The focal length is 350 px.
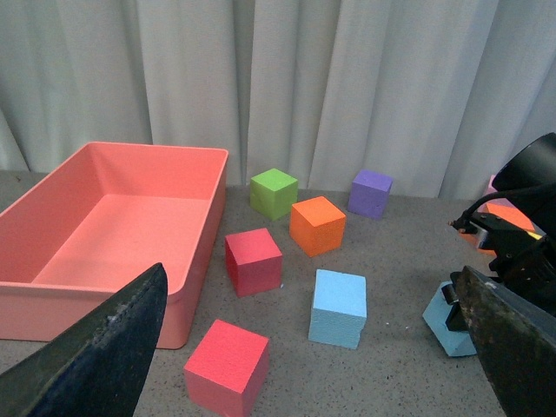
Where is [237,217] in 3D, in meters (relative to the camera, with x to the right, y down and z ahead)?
(-0.070, 0.007, 0.612)

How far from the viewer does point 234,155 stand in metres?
0.673

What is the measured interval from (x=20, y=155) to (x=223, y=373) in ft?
2.168

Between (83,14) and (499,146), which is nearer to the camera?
(83,14)

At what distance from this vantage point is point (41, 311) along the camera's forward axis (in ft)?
1.139

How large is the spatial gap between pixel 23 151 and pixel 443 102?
0.815 metres

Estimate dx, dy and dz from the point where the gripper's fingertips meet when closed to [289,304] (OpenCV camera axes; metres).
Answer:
(0.006, 0.100, 0.350)

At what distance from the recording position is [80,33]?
1.817 feet

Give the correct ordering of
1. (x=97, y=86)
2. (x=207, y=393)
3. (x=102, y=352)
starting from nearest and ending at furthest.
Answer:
(x=102, y=352), (x=207, y=393), (x=97, y=86)

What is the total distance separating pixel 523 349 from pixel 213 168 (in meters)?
0.577

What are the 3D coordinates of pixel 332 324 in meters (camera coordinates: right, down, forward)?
(0.061, 0.123, 0.383)

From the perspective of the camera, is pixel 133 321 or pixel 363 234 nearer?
pixel 133 321

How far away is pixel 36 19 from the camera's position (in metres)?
0.571

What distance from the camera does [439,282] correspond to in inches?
19.71

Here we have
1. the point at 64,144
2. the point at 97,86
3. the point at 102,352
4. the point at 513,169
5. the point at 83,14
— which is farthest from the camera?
the point at 64,144

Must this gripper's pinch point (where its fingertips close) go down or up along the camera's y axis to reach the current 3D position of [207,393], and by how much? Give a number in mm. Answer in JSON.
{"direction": "down", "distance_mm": 148}

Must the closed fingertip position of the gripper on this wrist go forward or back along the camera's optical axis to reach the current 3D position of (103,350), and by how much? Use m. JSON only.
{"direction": "back", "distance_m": 0.034}

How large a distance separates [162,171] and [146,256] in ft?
0.581

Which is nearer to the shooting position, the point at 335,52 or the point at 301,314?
the point at 301,314

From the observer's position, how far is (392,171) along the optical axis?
26.89 inches

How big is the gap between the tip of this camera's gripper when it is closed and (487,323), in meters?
0.046

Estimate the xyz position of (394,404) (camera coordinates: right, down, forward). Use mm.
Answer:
(119, 194, 349)

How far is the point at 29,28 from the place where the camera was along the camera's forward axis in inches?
22.77

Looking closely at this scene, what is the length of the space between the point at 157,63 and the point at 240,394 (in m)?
0.528

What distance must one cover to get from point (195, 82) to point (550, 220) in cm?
53.8

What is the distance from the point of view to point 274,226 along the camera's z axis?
1.958 ft

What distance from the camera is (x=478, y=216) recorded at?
0.353 m
